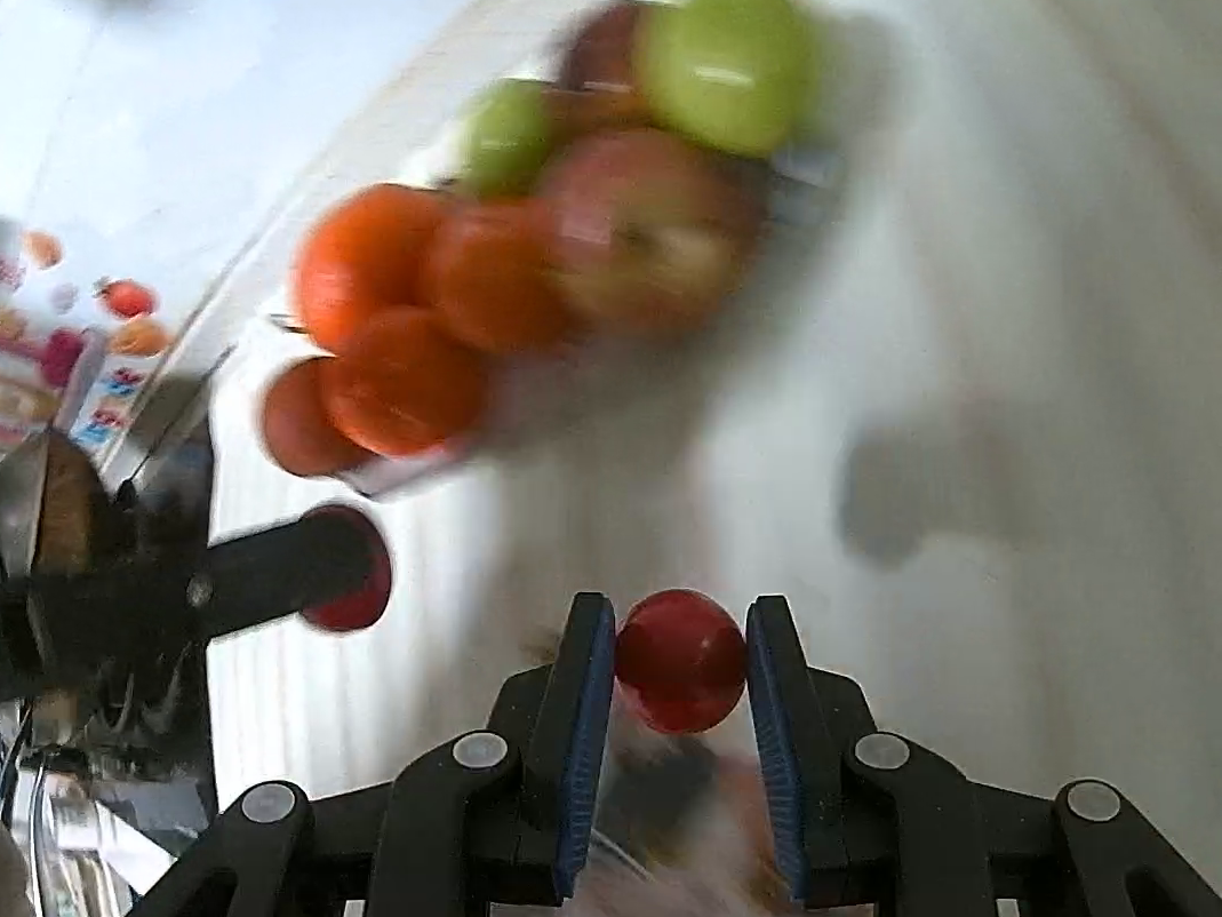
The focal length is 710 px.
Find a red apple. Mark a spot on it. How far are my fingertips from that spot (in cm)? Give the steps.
Where the fingertips would meet: at (683, 630), depth ≈ 12.9 cm
Red apple: at (654, 223), depth ≈ 18.2 cm
Forward = object depth - fingertip depth = 18.2 - 12.9 = 5.3 cm
Right of the fingertips ≈ -0.7 cm
Down from the fingertips ≈ -9.3 cm
Distance = √(forward² + right² + down²) = √(5.3² + (-0.7)² + (-9.3)²) = 10.7 cm
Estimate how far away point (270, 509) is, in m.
0.411
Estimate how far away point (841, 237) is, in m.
0.218
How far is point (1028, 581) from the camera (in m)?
0.162
